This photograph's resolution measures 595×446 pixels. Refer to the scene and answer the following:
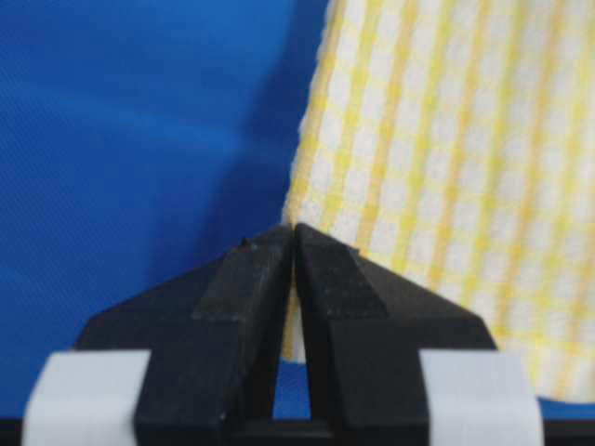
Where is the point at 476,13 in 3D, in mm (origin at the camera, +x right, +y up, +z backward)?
(66, 74, -206)

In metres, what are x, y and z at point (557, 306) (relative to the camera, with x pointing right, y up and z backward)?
(0.092, -0.028, -0.199)

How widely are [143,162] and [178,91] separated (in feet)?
0.087

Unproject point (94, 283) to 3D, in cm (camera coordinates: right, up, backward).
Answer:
(-6.2, -1.9, -19.0)

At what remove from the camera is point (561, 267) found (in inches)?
7.90

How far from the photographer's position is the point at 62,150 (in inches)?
7.54

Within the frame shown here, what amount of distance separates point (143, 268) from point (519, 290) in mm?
126

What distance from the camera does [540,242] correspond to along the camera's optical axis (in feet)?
0.658

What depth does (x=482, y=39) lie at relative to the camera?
0.206 meters

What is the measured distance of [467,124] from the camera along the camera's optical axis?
20.2cm

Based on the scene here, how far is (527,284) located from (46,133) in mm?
168

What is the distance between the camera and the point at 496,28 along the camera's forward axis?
20.6cm

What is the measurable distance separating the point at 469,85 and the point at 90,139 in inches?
5.13

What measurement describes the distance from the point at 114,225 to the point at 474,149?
12.4 cm

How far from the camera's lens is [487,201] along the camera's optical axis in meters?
0.200

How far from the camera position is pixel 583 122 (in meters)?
0.206

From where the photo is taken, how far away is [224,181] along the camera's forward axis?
196 millimetres
